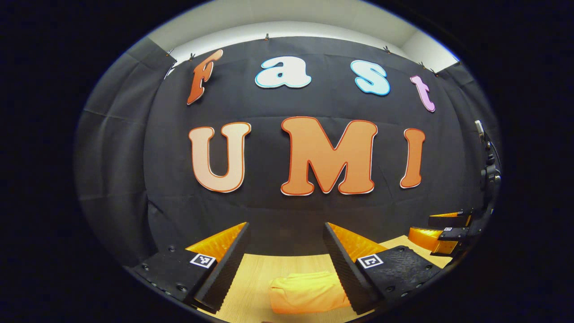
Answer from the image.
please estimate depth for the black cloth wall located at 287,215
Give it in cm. 53.4
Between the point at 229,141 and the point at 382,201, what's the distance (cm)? 68.0
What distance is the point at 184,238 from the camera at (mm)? 503
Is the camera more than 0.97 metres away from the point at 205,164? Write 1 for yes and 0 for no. 0
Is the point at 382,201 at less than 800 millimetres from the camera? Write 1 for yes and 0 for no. 1
